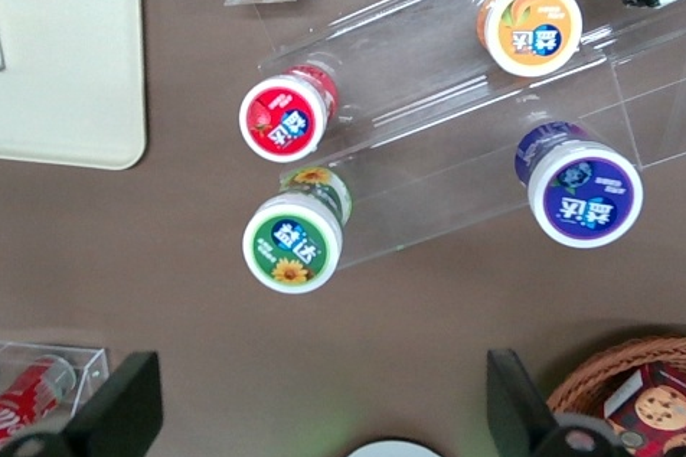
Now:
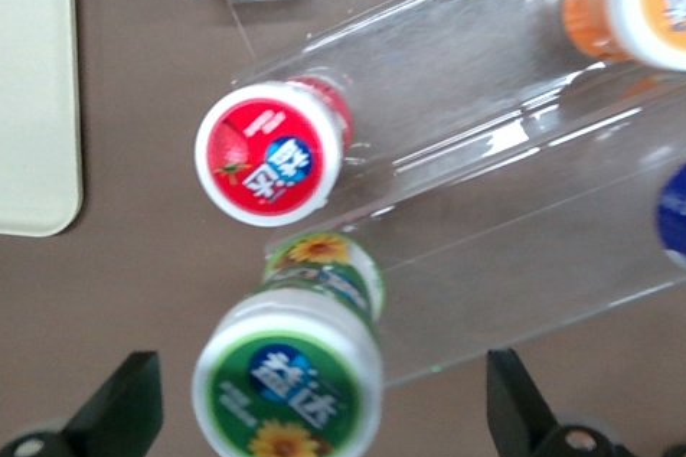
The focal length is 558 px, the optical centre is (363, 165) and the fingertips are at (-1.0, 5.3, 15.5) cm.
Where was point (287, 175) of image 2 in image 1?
[293, 132]
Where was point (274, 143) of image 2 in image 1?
[286, 113]
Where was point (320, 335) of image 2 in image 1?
[309, 216]
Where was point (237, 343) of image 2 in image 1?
[266, 219]
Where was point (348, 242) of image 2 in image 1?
[329, 173]
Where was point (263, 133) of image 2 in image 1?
[279, 107]
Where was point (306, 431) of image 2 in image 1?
[301, 265]
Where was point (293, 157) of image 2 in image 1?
[296, 122]
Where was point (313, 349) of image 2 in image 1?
[305, 222]
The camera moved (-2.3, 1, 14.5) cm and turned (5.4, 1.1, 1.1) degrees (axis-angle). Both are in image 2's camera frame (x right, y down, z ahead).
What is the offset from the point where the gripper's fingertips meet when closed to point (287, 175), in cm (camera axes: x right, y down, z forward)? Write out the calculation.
Match in image 1: (293, 132)
Lens distortion: small, but the shift is too small to rely on once the turn is undone
Estimated depth ≈ 20.8 cm
Right of the camera = (x − centre x) × depth / focal length = (287 − 363) × 20.8 / 558 = -2.8 cm
Down from the camera = (y − centre y) × depth / focal length = (175 − 165) × 20.8 / 558 = 0.4 cm
Offset = (right, down, depth) − fingertips = (-2.8, 0.4, 20.8) − (-1.0, 5.3, 15.5) = (-1.8, -4.9, 5.3) cm
Between the fingers? no
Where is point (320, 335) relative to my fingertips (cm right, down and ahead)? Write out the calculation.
Match in image 1: (309, 216)
Lens distortion: small
Corrected for the turn = (309, 216) rotated by (-5.4, -1.1, -1.1) degrees = (299, 271)
Disparity in y = 271 − 335 = -64 px
Pixels from centre = 271 − 165 = 106 px
Depth = (focal length × move down − pixels from centre × move ahead) / disparity = (558 × 1 − 106 × 14.5) / (-64) = (558 − 1537) / (-64) = -979 / (-64) = 15.3 cm
Right of the camera = (x − centre x) × depth / focal length = (320 − 363) × 15.3 / 558 = -1.2 cm
Down from the camera = (y − centre y) × depth / focal length = (335 − 165) × 15.3 / 558 = 4.7 cm
Offset = (right, down, depth) − fingertips = (-1.2, 4.7, 15.3) − (-1.0, 5.3, 15.5) = (-0.2, -0.6, -0.2) cm
Between the fingers? yes
